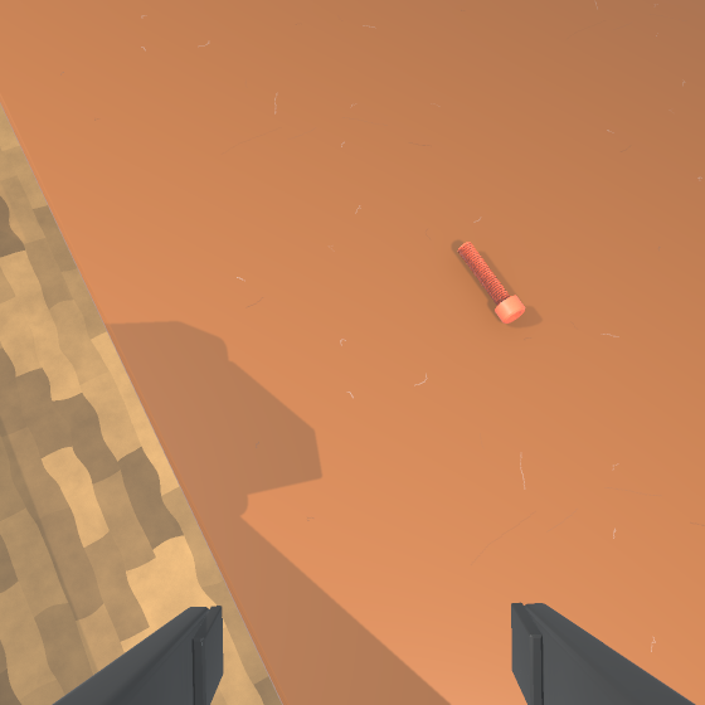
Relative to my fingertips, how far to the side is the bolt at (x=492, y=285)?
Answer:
right 61 mm
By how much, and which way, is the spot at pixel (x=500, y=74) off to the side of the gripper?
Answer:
right 81 mm
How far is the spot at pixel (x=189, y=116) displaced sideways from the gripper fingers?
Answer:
left 92 mm
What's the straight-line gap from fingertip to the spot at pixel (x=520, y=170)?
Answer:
289 mm
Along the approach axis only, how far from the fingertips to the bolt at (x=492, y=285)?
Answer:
178 mm
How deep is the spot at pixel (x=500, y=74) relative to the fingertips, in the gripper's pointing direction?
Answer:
259 mm
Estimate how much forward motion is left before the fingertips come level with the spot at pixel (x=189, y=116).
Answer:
214 mm
